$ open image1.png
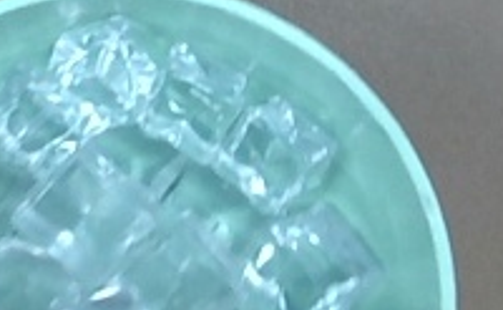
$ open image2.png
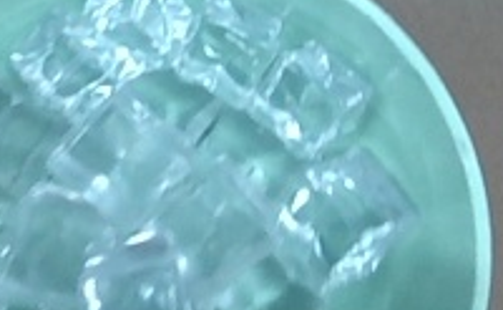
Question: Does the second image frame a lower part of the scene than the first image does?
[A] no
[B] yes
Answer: B

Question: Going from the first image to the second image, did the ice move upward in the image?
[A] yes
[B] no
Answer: A

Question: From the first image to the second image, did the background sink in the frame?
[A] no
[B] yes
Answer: A

